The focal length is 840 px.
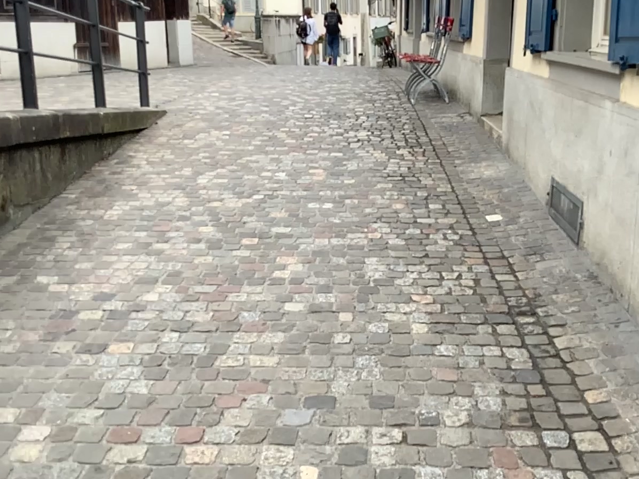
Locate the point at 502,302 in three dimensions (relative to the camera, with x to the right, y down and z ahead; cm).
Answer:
(82, 28, 373)

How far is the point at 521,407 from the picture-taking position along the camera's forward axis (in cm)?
285

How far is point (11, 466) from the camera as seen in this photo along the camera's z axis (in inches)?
101

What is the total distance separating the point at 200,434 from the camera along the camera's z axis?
2.72 meters

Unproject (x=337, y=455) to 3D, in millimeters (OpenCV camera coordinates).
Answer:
(55, 660, 2593)

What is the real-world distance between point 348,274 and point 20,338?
4.98 ft

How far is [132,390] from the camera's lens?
9.85ft

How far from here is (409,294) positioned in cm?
386

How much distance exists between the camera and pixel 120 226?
486 cm

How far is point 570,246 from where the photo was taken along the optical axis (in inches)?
168

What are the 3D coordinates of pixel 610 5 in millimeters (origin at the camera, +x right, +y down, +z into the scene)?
(1171, -944, 3312)

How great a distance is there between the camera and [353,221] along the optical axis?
498 centimetres

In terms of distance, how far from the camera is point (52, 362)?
127 inches

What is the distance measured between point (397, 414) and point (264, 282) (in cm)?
137

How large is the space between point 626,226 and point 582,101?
0.84m
